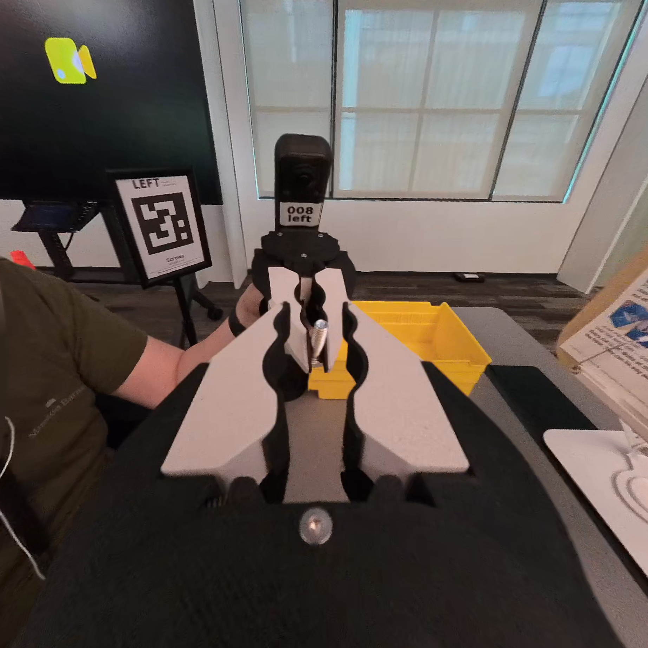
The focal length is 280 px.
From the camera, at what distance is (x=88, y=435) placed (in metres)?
0.385

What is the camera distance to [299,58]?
7.560ft

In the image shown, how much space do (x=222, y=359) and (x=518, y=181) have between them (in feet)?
11.547

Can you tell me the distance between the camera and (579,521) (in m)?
0.344

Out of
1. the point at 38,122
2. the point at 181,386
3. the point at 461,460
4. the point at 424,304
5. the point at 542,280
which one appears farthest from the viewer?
the point at 542,280

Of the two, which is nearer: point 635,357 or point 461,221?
point 635,357

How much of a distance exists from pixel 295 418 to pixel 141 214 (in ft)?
2.297

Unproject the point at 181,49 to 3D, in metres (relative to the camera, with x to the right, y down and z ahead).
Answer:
(-0.547, -1.050, 1.099)

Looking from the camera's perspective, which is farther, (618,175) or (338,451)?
(618,175)

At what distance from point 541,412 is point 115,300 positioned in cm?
299.1

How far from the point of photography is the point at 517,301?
260.1 centimetres

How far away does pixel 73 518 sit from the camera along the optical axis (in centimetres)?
34.6

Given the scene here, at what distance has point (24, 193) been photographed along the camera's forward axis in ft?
4.479

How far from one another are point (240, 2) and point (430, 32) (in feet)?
4.779

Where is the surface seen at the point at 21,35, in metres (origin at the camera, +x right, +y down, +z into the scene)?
(-1.148, -1.092, 1.079)

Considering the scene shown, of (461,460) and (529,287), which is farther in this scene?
(529,287)

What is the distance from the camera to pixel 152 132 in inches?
48.51

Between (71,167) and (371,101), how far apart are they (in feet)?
7.404

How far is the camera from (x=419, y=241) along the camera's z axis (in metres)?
2.938

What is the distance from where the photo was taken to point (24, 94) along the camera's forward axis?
1.170 m

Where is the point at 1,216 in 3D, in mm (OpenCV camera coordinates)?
(-2867, -947, 2494)

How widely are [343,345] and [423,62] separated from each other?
286.5 centimetres

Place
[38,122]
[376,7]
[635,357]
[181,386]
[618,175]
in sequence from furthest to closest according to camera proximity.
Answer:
1. [618,175]
2. [376,7]
3. [38,122]
4. [635,357]
5. [181,386]
